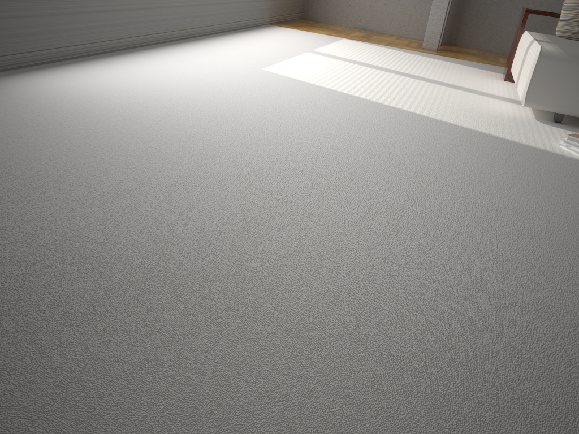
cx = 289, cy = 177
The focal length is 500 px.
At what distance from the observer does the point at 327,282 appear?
1.48m

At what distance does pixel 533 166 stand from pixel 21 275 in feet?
8.17

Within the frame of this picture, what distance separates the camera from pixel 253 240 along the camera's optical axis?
1648mm

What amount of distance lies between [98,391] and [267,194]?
1.06 m

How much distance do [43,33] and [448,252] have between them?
2.93 metres

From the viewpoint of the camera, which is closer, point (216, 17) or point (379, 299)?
point (379, 299)

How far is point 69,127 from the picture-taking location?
2.36 metres

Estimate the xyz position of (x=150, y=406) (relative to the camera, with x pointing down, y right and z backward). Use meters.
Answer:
(0.46, -0.28, -1.01)

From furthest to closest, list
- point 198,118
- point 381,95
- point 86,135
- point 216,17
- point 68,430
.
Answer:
point 216,17, point 381,95, point 198,118, point 86,135, point 68,430

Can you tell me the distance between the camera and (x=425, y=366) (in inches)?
47.9

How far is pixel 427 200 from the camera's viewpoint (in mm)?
2122

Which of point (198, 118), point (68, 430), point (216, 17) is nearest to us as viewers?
point (68, 430)

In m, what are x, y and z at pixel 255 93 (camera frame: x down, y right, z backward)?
(-0.57, -0.23, -3.38)

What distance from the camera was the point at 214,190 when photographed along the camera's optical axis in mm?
1953

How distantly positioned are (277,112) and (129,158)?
3.75ft

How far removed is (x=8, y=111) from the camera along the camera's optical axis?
245 centimetres

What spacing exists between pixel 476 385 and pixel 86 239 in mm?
1155

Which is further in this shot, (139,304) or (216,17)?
(216,17)

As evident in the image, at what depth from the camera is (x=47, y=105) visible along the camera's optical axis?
8.56ft

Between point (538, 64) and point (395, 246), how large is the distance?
2545 mm

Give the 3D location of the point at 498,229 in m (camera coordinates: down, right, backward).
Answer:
(0.20, 0.82, -1.96)

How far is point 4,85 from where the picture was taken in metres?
2.82

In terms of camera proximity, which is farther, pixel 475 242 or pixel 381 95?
pixel 381 95
